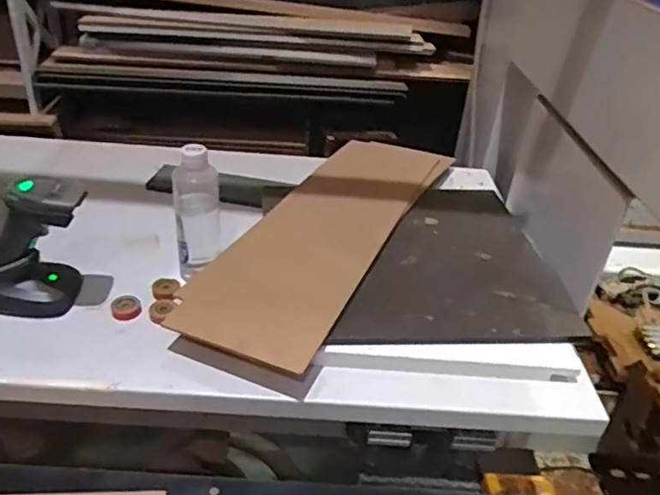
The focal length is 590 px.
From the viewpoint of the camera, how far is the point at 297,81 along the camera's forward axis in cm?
188.2

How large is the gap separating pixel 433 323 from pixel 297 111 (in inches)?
51.91

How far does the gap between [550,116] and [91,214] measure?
0.683m

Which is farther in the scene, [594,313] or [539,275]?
[594,313]

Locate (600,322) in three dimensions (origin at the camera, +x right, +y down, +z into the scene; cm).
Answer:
(49.0, 13.6, 107.9)

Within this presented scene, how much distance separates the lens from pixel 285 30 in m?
1.920

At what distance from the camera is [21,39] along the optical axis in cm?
173.5

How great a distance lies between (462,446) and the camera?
0.694 metres

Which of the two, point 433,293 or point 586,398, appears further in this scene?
point 433,293

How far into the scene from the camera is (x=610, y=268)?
1201 millimetres

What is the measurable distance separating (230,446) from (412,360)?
39.97 inches

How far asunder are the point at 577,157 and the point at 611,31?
0.160 meters

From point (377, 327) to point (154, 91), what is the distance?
1395mm

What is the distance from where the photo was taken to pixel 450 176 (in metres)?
1.127

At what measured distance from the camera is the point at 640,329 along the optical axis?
1.056m

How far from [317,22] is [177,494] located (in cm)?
158.7

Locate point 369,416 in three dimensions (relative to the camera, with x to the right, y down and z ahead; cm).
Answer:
(4.5, 19.2, 67.2)

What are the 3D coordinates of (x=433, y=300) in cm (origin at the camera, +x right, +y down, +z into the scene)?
(13.0, 6.7, 74.7)

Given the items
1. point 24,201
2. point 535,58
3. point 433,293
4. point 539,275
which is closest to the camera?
point 24,201

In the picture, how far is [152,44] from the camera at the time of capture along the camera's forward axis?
73.59 inches

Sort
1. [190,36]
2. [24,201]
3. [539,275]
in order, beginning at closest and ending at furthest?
1. [24,201]
2. [539,275]
3. [190,36]

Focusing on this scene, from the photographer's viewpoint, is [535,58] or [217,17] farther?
[217,17]

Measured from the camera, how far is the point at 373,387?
685mm
